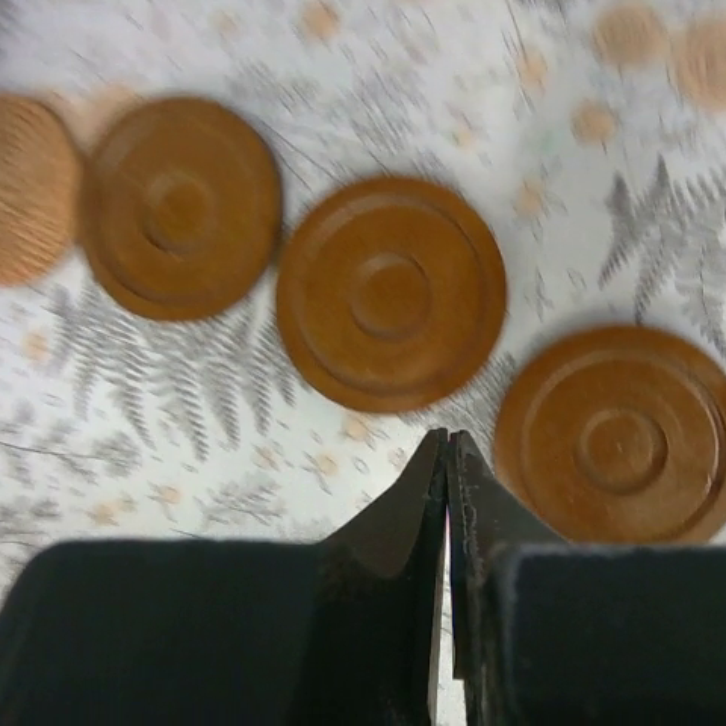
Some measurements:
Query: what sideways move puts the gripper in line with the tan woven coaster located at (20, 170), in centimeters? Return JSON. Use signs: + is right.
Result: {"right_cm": -22.2}
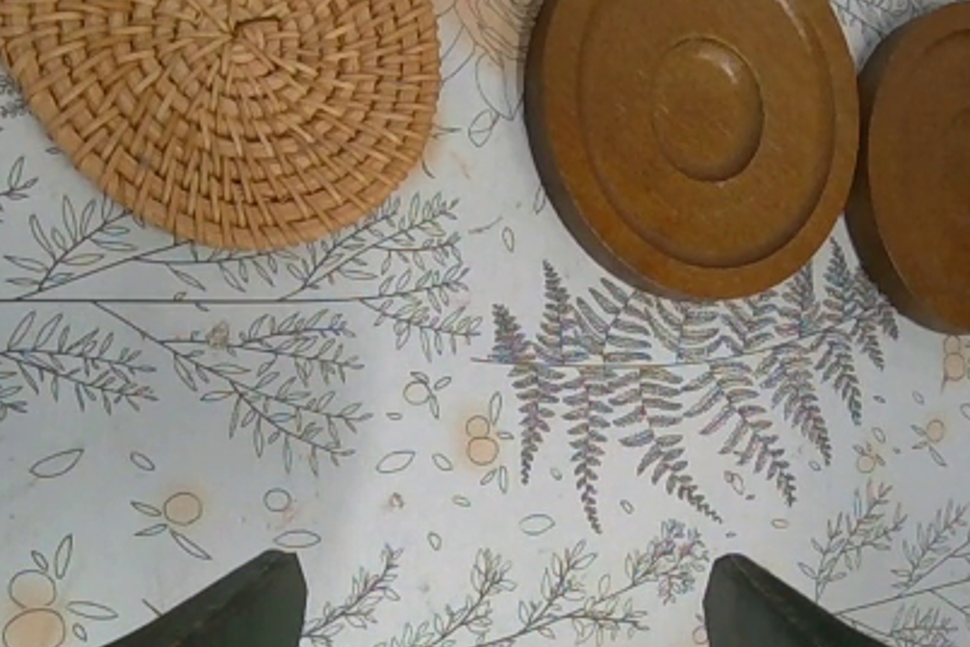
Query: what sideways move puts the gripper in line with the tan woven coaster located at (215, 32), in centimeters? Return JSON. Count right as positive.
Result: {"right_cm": -6.6}
